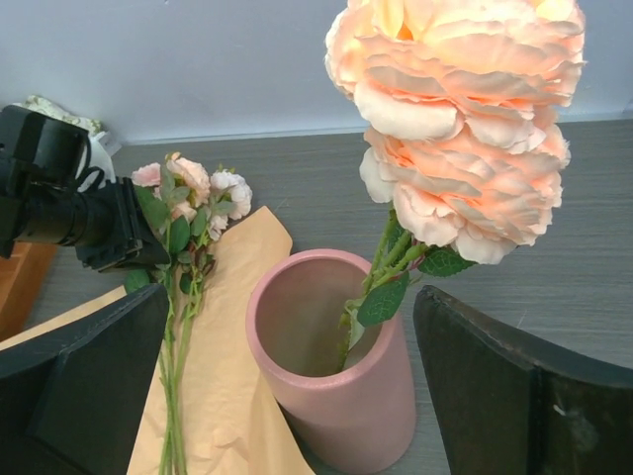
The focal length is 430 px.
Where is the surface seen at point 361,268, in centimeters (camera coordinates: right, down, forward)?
(2.6, 1.8, 25.4)

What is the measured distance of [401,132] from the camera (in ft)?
0.437

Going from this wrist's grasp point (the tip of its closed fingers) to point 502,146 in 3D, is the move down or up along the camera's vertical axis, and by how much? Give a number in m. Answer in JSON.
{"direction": "up", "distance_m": 0.048}

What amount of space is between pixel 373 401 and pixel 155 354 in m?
0.157

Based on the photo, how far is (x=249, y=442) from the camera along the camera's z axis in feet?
1.526

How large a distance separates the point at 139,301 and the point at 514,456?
10.1 centimetres

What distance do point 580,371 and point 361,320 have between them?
152 mm

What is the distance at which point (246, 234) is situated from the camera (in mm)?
620

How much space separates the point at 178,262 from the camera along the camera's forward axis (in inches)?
23.09

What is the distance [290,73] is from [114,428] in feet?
2.050

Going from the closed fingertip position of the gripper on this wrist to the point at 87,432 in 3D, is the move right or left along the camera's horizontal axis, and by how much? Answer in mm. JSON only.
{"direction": "left", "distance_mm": 40}

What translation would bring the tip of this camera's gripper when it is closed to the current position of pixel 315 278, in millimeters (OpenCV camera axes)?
(9, 7, 130)

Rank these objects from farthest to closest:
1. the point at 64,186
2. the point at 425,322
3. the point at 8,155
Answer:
the point at 64,186
the point at 8,155
the point at 425,322

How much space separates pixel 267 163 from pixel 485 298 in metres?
0.386

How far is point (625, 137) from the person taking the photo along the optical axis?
0.613 m

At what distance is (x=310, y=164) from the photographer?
2.242 feet

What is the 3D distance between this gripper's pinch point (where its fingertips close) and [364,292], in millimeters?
105

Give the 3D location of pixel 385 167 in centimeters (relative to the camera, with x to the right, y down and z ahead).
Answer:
(2.5, -2.6, 15.9)

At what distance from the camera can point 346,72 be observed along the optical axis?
0.458ft

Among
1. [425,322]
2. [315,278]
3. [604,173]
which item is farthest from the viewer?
[604,173]

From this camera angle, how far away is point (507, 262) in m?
0.538

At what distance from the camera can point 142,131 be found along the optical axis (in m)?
0.782

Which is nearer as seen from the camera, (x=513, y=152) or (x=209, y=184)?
(x=513, y=152)

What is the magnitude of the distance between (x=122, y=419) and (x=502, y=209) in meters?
0.133

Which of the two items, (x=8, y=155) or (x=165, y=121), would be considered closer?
(x=8, y=155)

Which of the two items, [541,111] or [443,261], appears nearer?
[541,111]

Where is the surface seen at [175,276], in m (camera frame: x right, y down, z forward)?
(-0.197, 0.054, 0.587)
